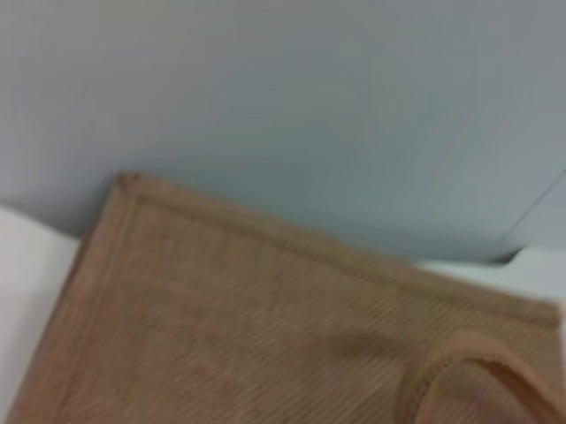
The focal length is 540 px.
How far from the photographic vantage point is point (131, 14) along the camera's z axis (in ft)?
0.923

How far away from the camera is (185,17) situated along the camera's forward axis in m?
0.283

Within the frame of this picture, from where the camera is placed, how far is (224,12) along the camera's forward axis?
11.12 inches
